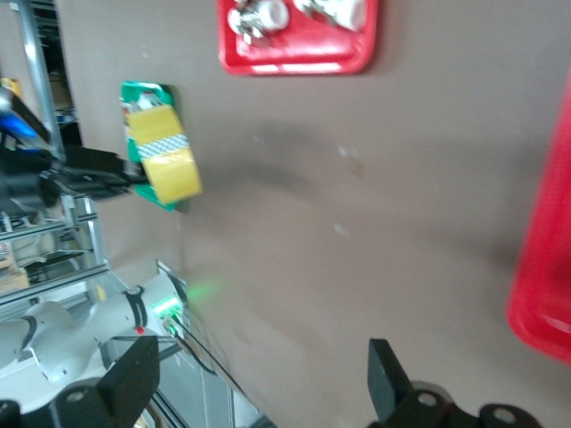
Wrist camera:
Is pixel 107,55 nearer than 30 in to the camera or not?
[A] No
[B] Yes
A
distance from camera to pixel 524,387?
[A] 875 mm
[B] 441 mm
B
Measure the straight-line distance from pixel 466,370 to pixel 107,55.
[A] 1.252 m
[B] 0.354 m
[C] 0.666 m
A
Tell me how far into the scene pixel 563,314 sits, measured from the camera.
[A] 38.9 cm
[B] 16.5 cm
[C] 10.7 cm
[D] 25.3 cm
A
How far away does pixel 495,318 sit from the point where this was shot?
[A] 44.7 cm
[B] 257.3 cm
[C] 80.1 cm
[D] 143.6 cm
A
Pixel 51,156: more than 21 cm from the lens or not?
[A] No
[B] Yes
B
